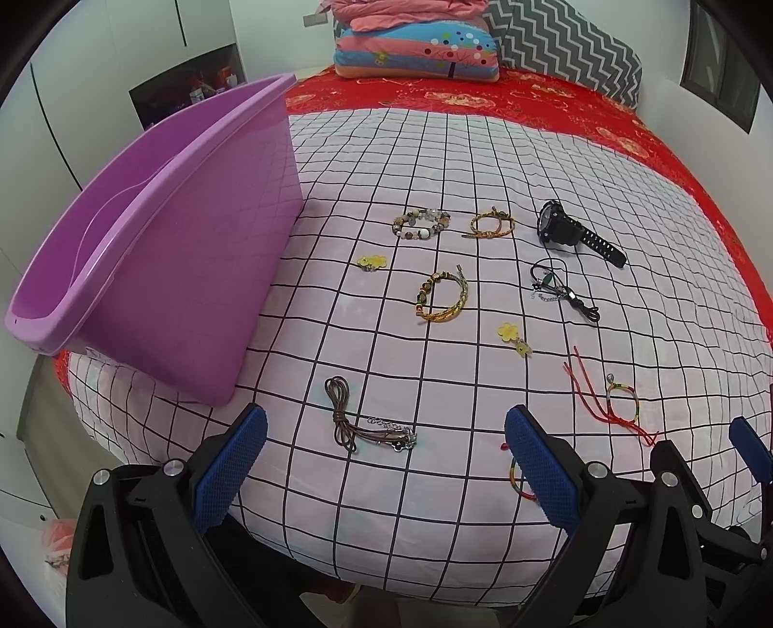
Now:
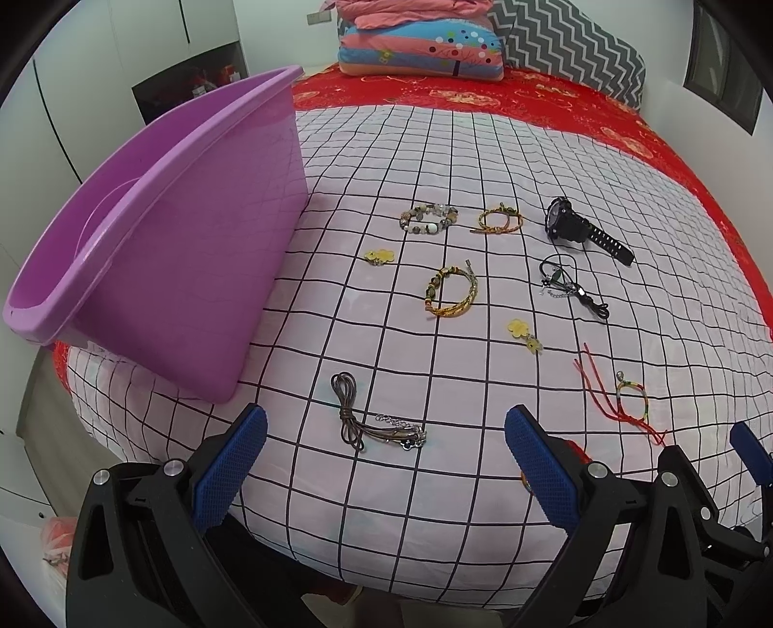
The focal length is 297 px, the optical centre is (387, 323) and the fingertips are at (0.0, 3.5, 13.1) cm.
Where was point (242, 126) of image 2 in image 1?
[237, 137]
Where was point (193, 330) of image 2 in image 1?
[192, 337]
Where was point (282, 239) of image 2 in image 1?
[277, 246]
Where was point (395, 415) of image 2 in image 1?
[387, 418]
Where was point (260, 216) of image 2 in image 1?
[256, 222]
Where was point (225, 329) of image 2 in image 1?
[222, 336]
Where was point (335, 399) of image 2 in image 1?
[328, 403]
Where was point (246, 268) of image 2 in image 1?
[242, 276]
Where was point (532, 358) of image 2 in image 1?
[521, 362]
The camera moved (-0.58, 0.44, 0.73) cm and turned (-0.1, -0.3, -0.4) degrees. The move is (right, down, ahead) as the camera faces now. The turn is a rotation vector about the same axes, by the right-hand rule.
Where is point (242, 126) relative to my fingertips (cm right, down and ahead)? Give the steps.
Match in image 1: (237, 137)
Lens distortion: too large to triangulate
Estimated depth ≈ 16.8 cm
Right of the camera ≈ -11.0 cm
Down from the camera ≈ -14.9 cm
Offset = (right, down, depth) - fingertips = (-11.0, -14.9, 16.8) - (0.0, 3.5, 13.1) = (-11.0, -18.4, 3.7) cm
Between the fingers? no
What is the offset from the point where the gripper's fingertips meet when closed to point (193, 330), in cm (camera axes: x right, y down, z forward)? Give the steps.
Match in image 1: (192, 337)
Lens distortion: too large to triangulate
Estimated depth ≈ 17.2 cm
Right of the camera ≈ -13.2 cm
Down from the camera ≈ 0.5 cm
Offset = (right, down, depth) - fingertips = (-13.2, 0.5, 17.2) - (0.0, 3.5, 13.1) = (-13.2, -3.0, 4.1) cm
Between the fingers? no
